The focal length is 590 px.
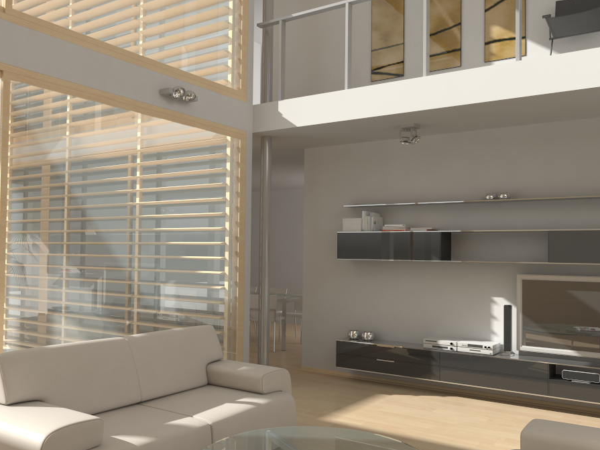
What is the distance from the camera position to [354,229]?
657cm

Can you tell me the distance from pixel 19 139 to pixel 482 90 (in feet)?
12.0

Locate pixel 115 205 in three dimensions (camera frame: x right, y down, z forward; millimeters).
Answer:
(-1513, -159, 4849)

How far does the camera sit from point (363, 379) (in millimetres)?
6706

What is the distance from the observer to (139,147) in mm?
5072

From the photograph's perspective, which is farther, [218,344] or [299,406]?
[299,406]

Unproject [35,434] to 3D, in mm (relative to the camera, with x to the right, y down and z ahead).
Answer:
(-1252, 995, 2775)

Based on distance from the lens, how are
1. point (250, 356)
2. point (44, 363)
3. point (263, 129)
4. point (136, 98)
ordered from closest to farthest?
point (44, 363) → point (136, 98) → point (263, 129) → point (250, 356)

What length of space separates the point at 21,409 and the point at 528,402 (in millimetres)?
4592

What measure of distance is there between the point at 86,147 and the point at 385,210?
3.37 metres

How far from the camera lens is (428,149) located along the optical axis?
254 inches

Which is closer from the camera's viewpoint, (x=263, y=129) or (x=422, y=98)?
(x=422, y=98)

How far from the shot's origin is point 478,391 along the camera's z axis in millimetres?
6013

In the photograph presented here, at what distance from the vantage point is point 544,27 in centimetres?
585

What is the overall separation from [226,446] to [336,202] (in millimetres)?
4210

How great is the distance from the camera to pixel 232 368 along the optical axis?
4.31 meters

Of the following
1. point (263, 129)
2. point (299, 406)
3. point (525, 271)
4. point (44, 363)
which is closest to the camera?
point (44, 363)

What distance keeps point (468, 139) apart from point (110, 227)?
145 inches

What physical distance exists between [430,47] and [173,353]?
4304 mm

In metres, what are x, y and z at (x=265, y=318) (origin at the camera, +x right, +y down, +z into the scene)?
(-0.38, 1.02, 6.44)

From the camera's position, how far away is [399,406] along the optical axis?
5.56 metres

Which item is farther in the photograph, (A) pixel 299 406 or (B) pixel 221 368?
(A) pixel 299 406

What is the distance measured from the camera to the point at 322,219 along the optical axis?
714cm
